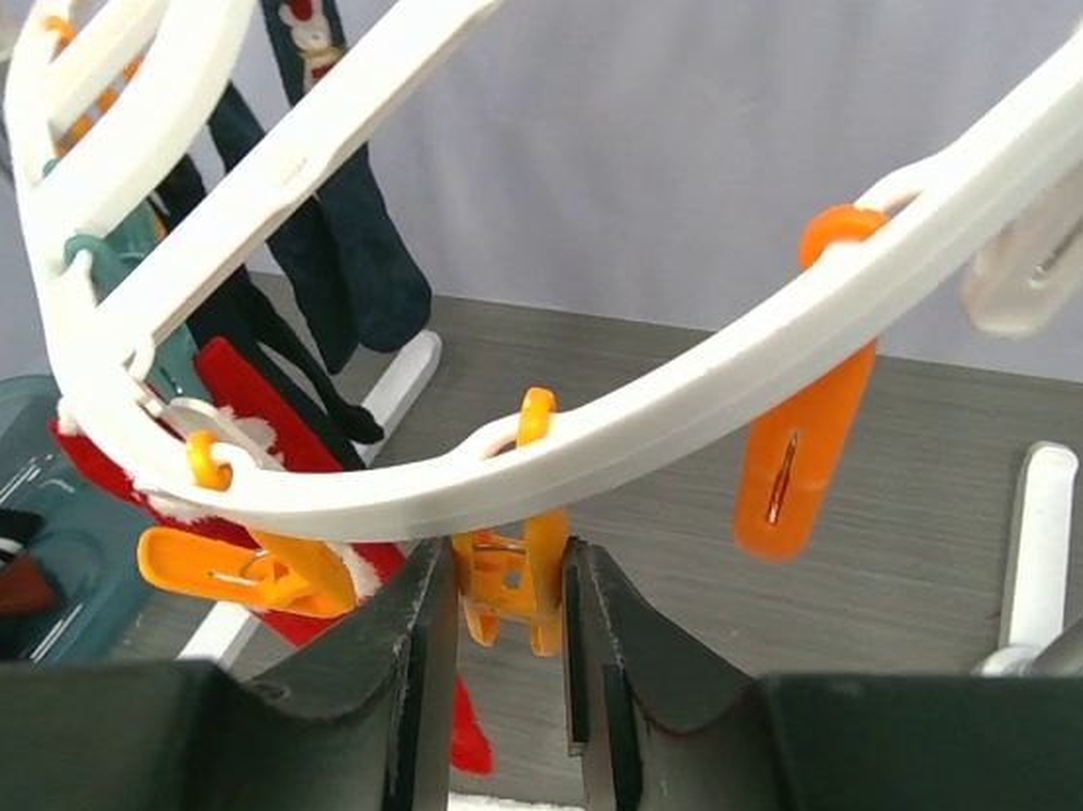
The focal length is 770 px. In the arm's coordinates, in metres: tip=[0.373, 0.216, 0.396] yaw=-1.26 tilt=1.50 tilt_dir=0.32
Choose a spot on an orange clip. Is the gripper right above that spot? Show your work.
Orange clip: at (516, 569)
Spot straight below the gripper: (519, 561)
Gap right in the image ~ 0.001 m
Gap up in the image ~ -0.004 m
Image right, in the arm's axes = (cos(yaw), sin(yaw)) = (cos(-1.26), sin(-1.26)) = (0.306, -0.952)
Image up, in the arm's axes = (-sin(yaw), cos(yaw)) = (0.952, 0.306)
Move = gap right * image right + gap up * image up = 0.001 * (0.306, -0.952) + (-0.004) * (0.952, 0.306) = (-0.004, -0.002) m
Target = tip + move = (0.373, 0.216) + (-0.004, -0.002) = (0.369, 0.214) m
Length of the move = sqrt((-0.004)**2 + (-0.002)**2) = 0.004 m
Lined up (within 0.02 m)? 0.004 < 0.02, so yes
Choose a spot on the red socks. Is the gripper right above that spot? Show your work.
Red socks: at (239, 402)
Spot straight below the gripper: (519, 561)
Gap right in the image ~ -0.102 m
Gap up in the image ~ 0.092 m
Image right, in the arm's axes = (cos(yaw), sin(yaw)) = (cos(-1.26), sin(-1.26)) = (0.306, -0.952)
Image up, in the arm's axes = (-sin(yaw), cos(yaw)) = (0.952, 0.306)
Move = gap right * image right + gap up * image up = -0.102 * (0.306, -0.952) + 0.092 * (0.952, 0.306) = (0.056, 0.125) m
Target = tip + move = (0.373, 0.216) + (0.056, 0.125) = (0.429, 0.341) m
Length of the move = sqrt(0.056**2 + 0.125**2) = 0.137 m
Lined up (within 0.02 m)? 0.137 >= 0.02, so no
